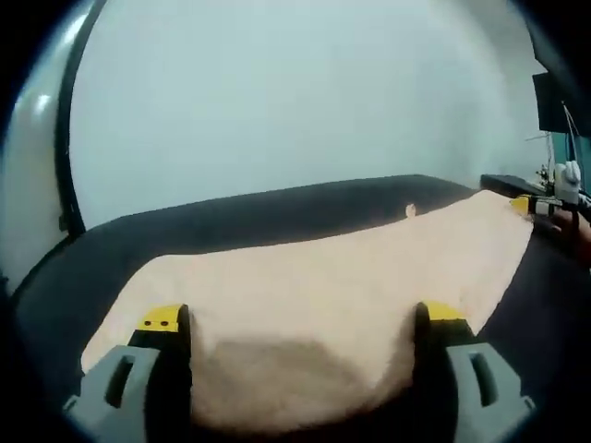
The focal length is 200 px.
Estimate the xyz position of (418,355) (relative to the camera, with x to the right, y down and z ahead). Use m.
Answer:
(0.058, 0.066, 0.065)

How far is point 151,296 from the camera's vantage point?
0.121 meters

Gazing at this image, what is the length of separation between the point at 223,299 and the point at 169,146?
0.422 metres

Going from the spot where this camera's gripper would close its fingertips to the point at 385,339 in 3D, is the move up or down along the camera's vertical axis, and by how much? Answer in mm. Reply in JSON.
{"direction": "down", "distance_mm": 18}

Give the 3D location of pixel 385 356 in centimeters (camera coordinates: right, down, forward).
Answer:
(4.7, 7.5, 8.1)

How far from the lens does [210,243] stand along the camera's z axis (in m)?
0.224

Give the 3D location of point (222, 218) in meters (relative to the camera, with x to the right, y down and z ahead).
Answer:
(-0.128, -0.005, 0.304)

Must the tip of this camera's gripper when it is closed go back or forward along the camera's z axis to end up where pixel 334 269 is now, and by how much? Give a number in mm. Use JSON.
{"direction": "forward", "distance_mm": 35}

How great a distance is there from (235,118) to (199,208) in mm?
222

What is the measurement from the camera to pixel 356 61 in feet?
1.349

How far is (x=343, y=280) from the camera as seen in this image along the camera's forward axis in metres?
0.142

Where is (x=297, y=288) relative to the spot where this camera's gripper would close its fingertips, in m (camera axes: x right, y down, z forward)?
(0.001, 0.000, 0.016)

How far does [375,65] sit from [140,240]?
734 millimetres

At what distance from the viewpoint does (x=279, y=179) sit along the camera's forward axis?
485 mm

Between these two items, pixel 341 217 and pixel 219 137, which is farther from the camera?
pixel 219 137

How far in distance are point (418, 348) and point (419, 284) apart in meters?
0.064

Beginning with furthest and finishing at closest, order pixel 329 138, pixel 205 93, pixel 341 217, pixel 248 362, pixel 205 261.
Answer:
pixel 329 138, pixel 205 93, pixel 341 217, pixel 205 261, pixel 248 362

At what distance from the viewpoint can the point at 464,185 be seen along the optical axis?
2.473ft

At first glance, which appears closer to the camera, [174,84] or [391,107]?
[174,84]

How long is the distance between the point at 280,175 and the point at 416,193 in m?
0.330

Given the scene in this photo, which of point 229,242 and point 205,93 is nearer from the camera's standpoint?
point 229,242

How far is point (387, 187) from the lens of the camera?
43.4 centimetres

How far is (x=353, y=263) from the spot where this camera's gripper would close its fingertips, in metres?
0.065

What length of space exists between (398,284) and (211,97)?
0.495m

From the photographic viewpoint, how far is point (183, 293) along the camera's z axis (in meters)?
0.131

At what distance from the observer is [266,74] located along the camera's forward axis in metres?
0.372

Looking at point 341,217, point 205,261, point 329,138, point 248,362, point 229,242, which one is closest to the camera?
point 248,362
